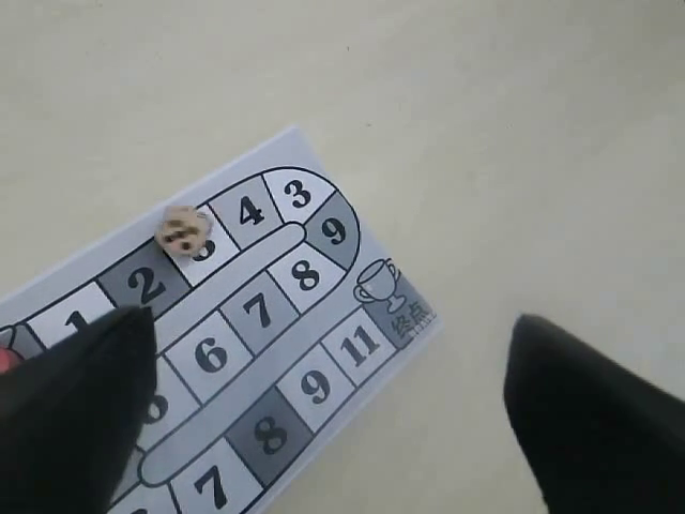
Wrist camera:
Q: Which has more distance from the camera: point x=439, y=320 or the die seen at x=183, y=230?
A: I'd go with point x=439, y=320.
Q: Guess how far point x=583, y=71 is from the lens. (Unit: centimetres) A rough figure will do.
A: Its depth is about 59 cm.
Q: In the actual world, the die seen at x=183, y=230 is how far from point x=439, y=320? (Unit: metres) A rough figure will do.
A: That's roughly 0.22 m.
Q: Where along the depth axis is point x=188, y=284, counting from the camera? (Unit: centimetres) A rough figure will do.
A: I'd say 37 cm.
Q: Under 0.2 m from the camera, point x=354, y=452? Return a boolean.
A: False
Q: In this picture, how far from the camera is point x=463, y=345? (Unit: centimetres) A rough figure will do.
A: Maybe 11 cm.
